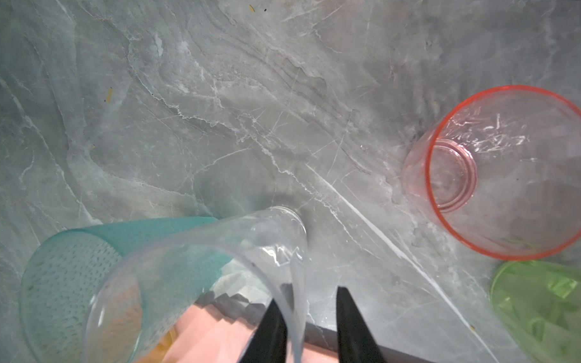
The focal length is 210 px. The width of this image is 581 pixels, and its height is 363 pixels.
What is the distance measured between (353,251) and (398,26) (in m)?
0.208

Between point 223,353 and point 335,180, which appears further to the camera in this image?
point 223,353

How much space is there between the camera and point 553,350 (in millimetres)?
111

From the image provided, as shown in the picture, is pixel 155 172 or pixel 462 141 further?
pixel 155 172

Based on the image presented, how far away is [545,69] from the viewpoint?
166 millimetres

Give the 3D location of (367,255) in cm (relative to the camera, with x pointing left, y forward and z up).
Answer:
(-7.5, 20.1, -6.7)

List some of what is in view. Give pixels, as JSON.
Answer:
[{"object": "clear tumbler", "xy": [255, 236]}]

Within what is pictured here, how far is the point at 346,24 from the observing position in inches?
8.12

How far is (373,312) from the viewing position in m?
0.200

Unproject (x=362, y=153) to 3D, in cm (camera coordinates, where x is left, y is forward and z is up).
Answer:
(-7.1, 20.2, 2.5)

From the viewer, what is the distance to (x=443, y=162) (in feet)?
0.610

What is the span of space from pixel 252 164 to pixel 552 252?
0.722ft

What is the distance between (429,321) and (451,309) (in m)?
0.023

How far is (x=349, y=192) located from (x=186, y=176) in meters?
0.175

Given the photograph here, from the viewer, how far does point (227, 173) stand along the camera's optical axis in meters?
0.234

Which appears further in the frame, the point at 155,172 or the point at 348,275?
the point at 155,172

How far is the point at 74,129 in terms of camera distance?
10.99 inches

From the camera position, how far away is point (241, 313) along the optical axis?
0.229 m
